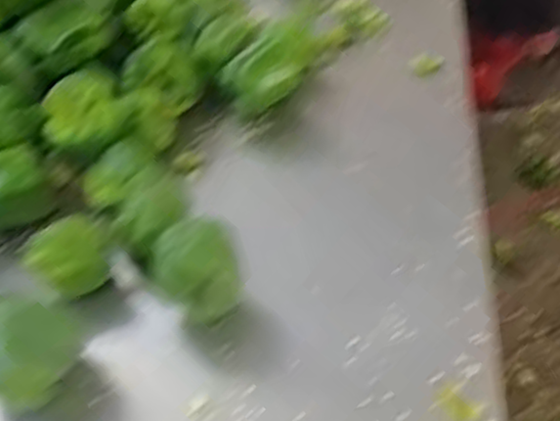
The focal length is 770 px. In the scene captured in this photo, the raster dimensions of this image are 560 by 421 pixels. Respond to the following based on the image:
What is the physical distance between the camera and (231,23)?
3.551 ft

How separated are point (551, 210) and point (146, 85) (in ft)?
2.41

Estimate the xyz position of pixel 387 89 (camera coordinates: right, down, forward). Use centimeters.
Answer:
(14.0, -15.7, 99.1)

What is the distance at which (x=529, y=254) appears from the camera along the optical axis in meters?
1.24

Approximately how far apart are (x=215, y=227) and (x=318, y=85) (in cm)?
35.7

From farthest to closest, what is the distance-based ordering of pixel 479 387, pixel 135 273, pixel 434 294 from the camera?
pixel 135 273 → pixel 434 294 → pixel 479 387

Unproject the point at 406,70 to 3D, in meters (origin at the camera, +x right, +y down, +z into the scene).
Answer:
(0.168, -0.186, 1.018)

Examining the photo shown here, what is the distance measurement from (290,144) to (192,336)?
1.036 feet

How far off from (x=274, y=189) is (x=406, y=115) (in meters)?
0.20

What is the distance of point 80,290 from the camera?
79.4 centimetres

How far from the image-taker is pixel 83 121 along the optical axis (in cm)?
87.6

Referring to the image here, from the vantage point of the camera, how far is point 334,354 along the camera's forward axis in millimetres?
696

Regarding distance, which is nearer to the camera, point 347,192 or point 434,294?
point 434,294

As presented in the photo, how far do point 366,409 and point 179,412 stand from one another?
0.17 meters

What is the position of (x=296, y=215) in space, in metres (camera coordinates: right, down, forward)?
(0.018, 0.006, 0.847)

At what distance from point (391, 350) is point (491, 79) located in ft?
2.97

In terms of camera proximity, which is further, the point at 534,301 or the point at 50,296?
the point at 534,301

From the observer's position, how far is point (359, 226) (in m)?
0.82

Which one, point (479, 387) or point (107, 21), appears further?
point (107, 21)

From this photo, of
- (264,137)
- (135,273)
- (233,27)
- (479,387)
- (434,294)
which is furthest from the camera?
(233,27)

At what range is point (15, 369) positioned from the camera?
27.00 inches

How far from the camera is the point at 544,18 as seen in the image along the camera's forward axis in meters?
1.60

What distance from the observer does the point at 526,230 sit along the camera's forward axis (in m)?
1.28
